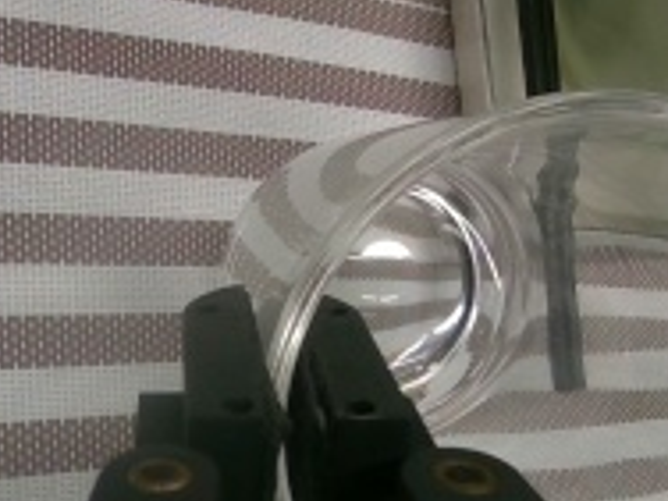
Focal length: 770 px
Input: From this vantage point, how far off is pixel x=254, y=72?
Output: 20.2 centimetres, roughly.
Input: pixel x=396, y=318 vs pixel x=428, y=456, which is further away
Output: Pixel x=396, y=318 sits farther back.
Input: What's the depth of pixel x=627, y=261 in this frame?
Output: It's 20.4 centimetres away.
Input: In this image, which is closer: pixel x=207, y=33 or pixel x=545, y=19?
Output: Going with pixel x=207, y=33.
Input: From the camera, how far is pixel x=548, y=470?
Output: Around 21.5 centimetres.
